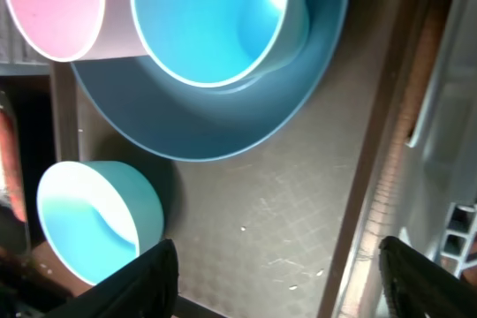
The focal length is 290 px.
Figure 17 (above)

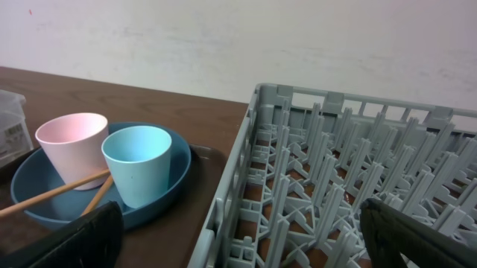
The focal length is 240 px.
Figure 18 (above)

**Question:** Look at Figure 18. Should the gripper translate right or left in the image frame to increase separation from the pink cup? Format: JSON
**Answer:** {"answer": "right"}

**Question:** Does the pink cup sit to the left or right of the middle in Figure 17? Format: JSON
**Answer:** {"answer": "left"}

